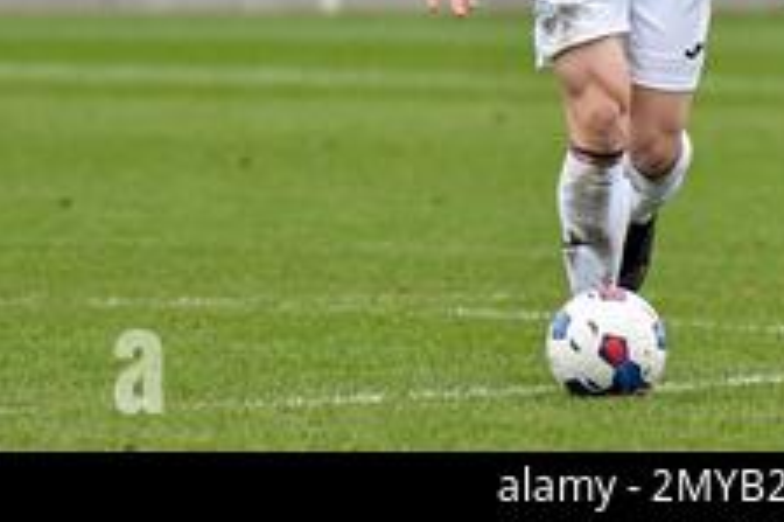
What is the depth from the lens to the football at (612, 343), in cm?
970.3
